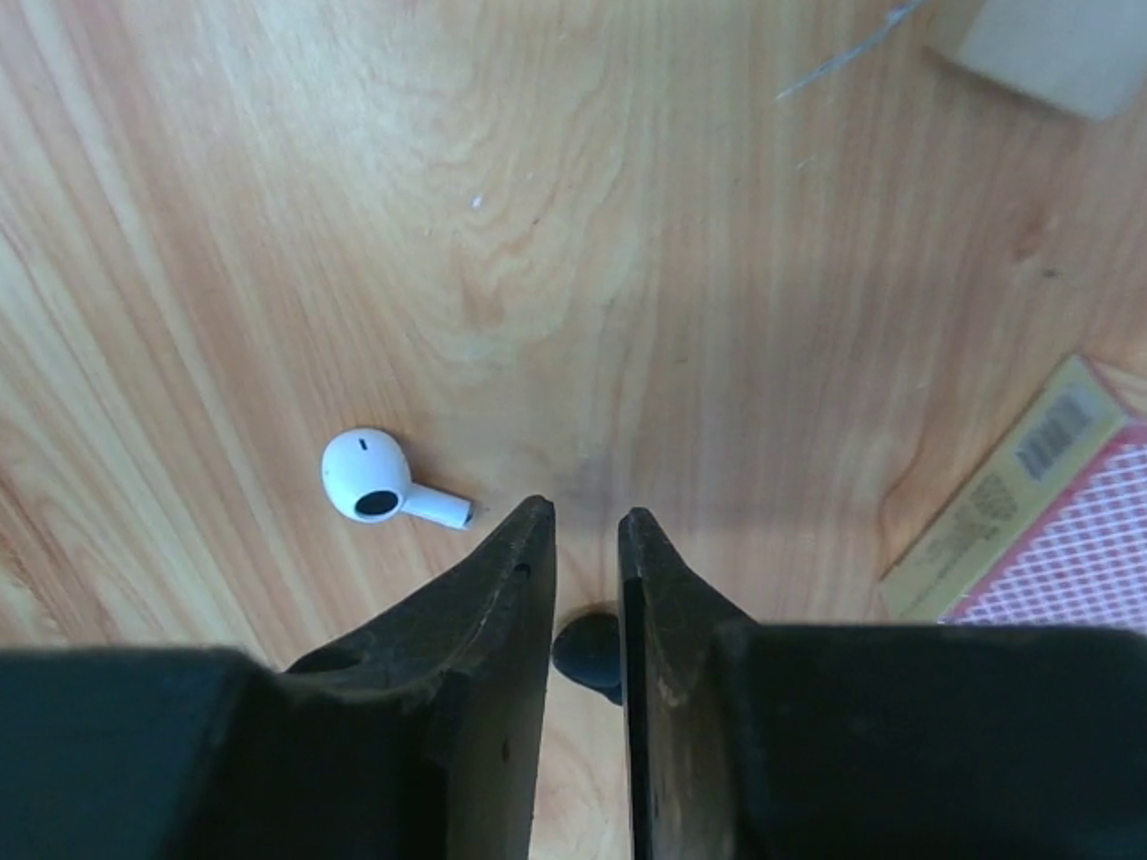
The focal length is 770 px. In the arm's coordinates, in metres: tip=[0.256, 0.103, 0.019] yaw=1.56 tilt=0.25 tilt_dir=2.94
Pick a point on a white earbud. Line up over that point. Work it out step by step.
White earbud: at (366, 470)
Spot straight below the gripper: (583, 490)
Error right in the image ≈ -0.040 m
Error up in the image ≈ 0.013 m
Image right, in the arm's axes = (cos(yaw), sin(yaw)) = (cos(1.56), sin(1.56)) = (0.011, 1.000)
Image up, in the arm's axes = (-sin(yaw), cos(yaw)) = (-1.000, 0.011)
Move = error right · image right + error up · image up = -0.040 · (0.011, 1.000) + 0.013 · (-1.000, 0.011) = (-0.013, -0.040) m
Target = tip + move = (0.256, 0.103) + (-0.013, -0.040) = (0.243, 0.063) m
Length of the move = √((-0.013)² + (-0.040)²) = 0.042 m
Already lined up (within 0.02 m)? 0.042 ≥ 0.02, so no
